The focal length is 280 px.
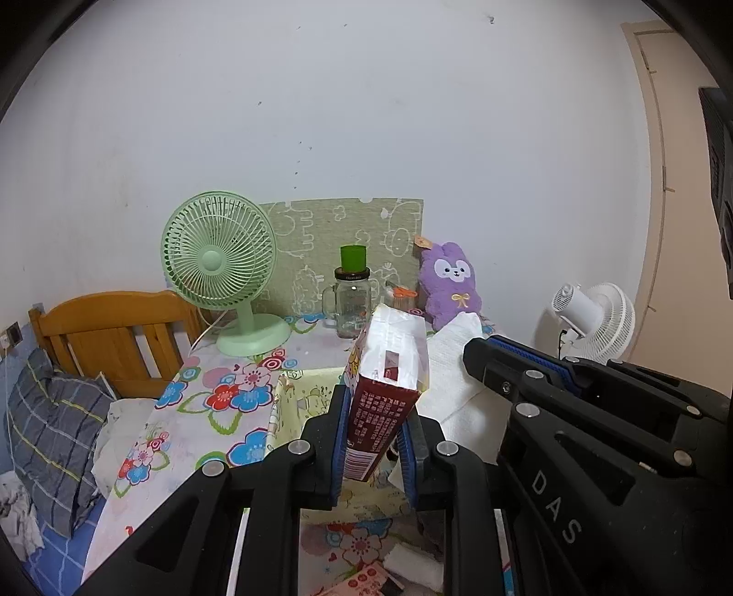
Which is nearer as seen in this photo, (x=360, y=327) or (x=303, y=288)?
(x=360, y=327)

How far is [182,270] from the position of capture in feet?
1.317

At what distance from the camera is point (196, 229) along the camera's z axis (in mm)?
376

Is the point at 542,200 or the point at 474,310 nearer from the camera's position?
the point at 474,310

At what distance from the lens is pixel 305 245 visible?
25.17 inches

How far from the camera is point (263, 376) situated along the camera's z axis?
46.8 cm

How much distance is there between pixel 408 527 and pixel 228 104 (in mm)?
832

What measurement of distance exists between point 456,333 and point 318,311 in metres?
0.593

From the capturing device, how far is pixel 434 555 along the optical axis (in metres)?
0.196

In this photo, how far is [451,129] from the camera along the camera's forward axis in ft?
1.823

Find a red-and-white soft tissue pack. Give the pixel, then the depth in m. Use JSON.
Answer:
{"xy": [387, 390], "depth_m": 0.087}

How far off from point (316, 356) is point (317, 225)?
0.305 m

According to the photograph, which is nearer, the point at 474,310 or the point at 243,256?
the point at 243,256

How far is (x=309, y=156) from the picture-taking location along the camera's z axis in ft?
1.800

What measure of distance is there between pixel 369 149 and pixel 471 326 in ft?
1.883

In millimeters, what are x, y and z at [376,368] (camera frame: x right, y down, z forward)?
(2, 16, 90)

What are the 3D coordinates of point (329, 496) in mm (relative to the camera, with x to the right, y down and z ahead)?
(-11, 46, 64)

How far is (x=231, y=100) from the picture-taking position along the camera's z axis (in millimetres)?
447
